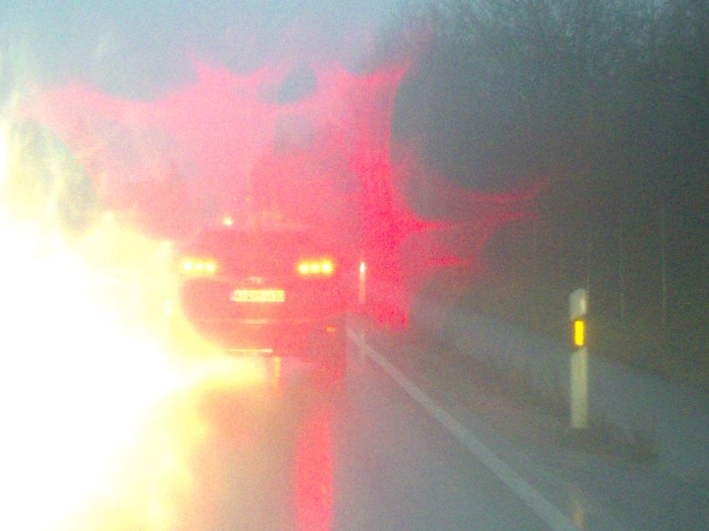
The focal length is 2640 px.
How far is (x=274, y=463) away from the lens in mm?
24471

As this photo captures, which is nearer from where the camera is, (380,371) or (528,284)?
(528,284)

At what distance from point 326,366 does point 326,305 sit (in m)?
0.56

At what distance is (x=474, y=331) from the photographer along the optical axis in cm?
2012

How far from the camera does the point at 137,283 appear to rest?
960 inches

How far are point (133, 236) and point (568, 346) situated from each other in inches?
220

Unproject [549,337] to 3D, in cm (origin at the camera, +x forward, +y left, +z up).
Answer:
(2028, -149, -54)

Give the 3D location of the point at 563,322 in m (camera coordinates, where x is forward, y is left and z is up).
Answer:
(20.29, -1.60, -0.43)

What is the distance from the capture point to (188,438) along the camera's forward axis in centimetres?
2452

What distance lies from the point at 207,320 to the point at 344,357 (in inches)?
51.7

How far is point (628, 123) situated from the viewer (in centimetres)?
5034

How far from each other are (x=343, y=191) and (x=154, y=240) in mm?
1806

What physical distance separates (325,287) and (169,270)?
1.47m

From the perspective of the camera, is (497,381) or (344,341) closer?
(497,381)

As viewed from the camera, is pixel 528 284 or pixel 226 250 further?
pixel 226 250

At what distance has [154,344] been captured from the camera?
2453cm

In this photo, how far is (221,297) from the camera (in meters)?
24.4

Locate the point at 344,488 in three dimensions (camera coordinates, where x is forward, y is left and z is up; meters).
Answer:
(24.53, 0.10, -2.06)

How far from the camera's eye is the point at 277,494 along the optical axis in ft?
80.1

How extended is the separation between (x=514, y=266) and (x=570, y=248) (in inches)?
17.6

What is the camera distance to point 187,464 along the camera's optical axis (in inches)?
963
